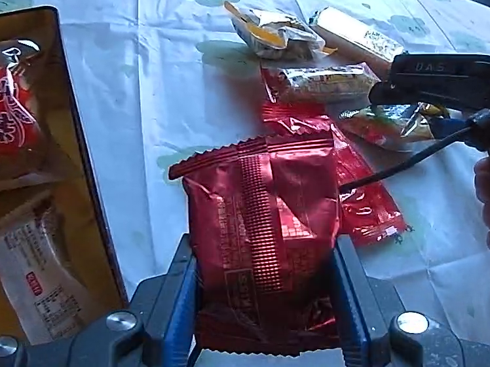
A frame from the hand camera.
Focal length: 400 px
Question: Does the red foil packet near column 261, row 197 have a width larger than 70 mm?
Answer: no

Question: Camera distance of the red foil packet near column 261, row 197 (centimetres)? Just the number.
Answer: 11.0

